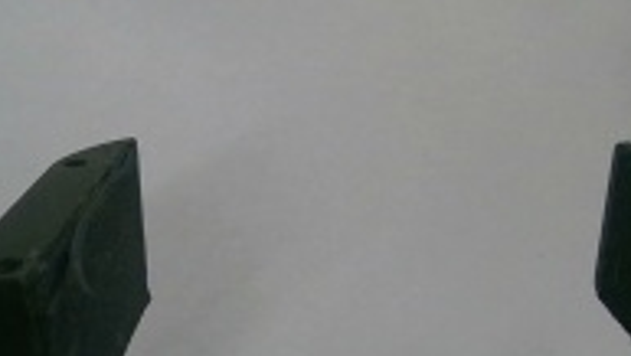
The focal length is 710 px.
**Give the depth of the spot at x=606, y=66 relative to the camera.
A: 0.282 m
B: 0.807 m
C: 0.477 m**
A

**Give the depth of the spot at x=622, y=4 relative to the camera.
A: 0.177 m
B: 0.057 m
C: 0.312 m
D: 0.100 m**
C

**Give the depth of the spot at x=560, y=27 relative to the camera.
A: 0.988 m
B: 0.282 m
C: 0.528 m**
B

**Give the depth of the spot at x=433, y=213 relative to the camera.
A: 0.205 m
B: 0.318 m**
A

